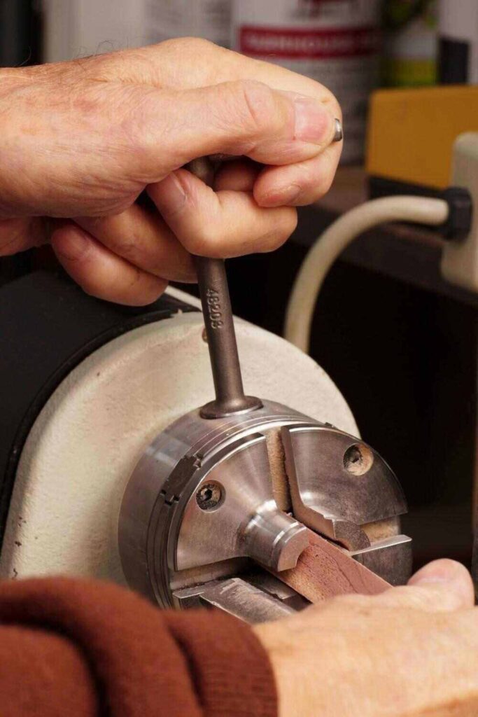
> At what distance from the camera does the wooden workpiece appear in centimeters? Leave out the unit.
54.7
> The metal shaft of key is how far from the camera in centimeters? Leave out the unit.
56.9
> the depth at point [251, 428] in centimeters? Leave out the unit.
56.2
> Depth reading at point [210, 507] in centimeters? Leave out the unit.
55.7
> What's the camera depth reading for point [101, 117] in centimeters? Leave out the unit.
55.5
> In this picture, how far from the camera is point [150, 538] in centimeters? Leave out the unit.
56.9
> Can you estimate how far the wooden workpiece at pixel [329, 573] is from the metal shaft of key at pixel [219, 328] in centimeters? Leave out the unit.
9.4
